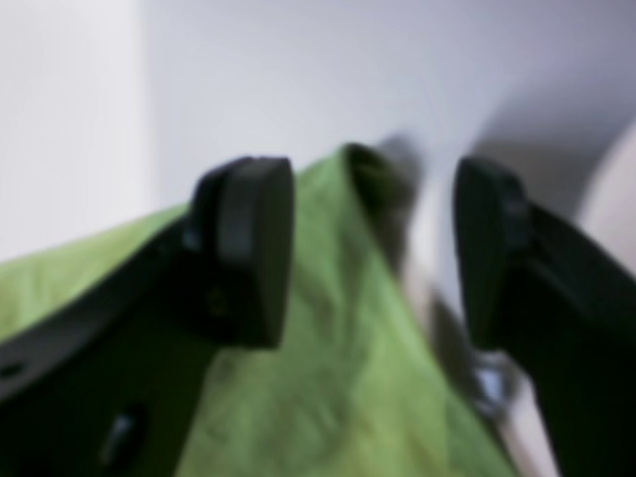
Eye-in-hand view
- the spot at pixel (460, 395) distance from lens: 15.9 cm
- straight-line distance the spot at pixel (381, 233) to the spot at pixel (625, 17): 12.6 cm
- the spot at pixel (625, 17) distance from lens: 16.0 cm
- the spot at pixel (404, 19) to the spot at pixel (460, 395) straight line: 15.2 cm
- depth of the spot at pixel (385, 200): 17.8 cm
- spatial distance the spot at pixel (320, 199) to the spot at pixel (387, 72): 6.0 cm
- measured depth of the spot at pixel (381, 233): 17.7 cm
